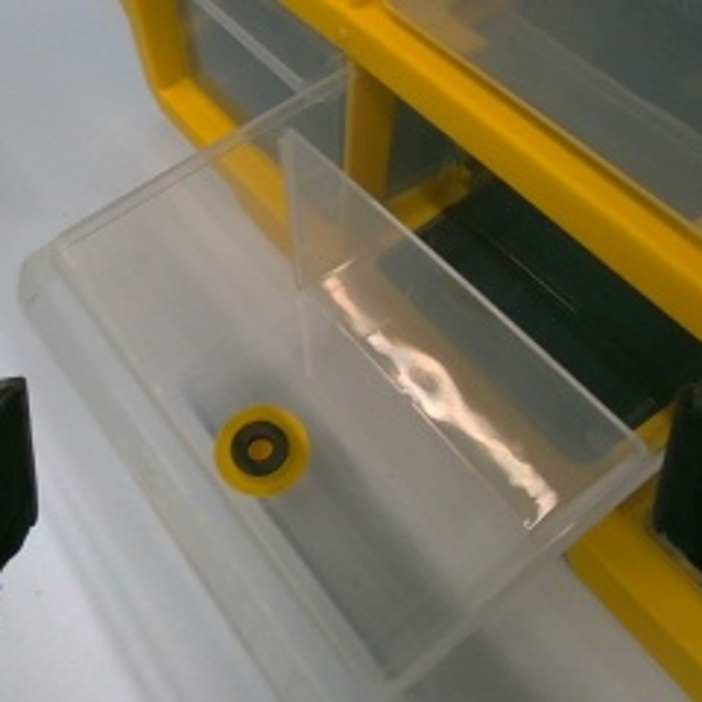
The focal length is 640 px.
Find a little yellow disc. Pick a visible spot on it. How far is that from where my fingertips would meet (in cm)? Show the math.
Where the fingertips would meet: pixel (329, 399), depth ≈ 11.2 cm
Little yellow disc: pixel (261, 448), depth ≈ 19.6 cm
Ahead = object depth - fingertip depth = 19.6 - 11.2 = 8.4 cm
Right of the fingertips ≈ -1.4 cm
Down from the fingertips ≈ 2.1 cm
Total distance = sqrt(ahead^2 + right^2 + down^2) = sqrt(8.4^2 + (-1.4)^2 + 2.1^2) = 8.8 cm
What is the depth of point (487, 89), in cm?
14.0
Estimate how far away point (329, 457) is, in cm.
22.3
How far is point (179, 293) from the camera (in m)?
0.26
